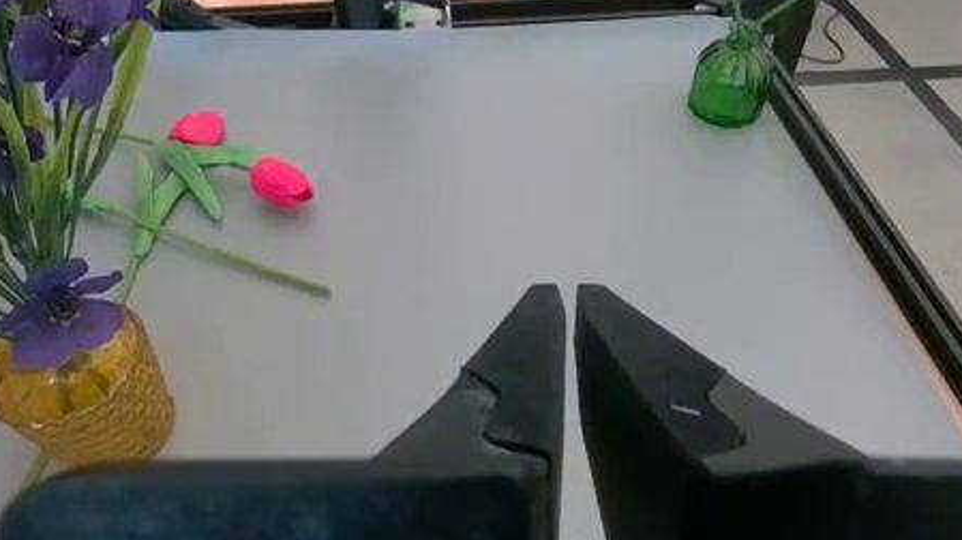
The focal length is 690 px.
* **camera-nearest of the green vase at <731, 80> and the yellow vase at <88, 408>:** the yellow vase
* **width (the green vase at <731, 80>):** 62 millimetres
